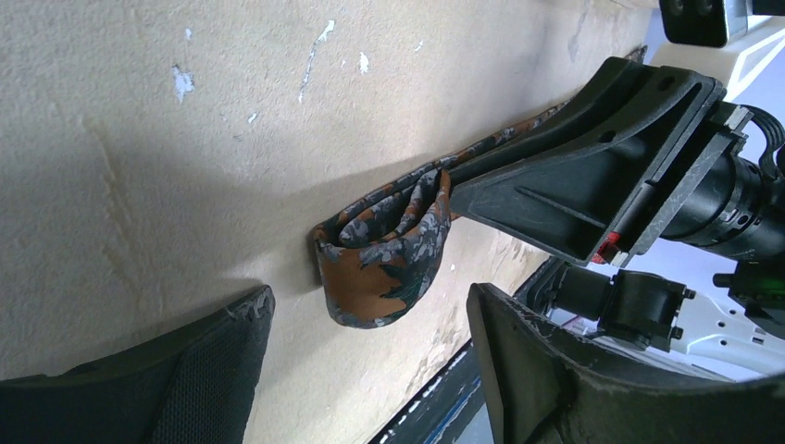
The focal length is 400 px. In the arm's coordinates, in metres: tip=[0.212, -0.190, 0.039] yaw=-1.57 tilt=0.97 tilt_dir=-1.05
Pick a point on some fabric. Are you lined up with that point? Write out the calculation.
Fabric: at (380, 240)
Going straight down, the gripper lands at: (377, 292)
Offset right in the image ≈ 0.005 m
Offset up in the image ≈ 0.019 m
Image right, in the arm's axes = (cos(yaw), sin(yaw)) = (cos(-1.57), sin(-1.57)) = (0.001, -1.000)
Image up, in the arm's axes = (-sin(yaw), cos(yaw)) = (1.000, 0.001)
Move = offset right × image right + offset up × image up = 0.005 × (0.001, -1.000) + 0.019 × (1.000, 0.001) = (0.019, -0.005) m
Goal = tip + move = (0.212, -0.190) + (0.019, -0.005) = (0.231, -0.195) m
Distance to move = √(0.019² + (-0.005)²) = 0.01965 m
Lined up (within 0.02 m)? 0.01965 < 0.02, so yes
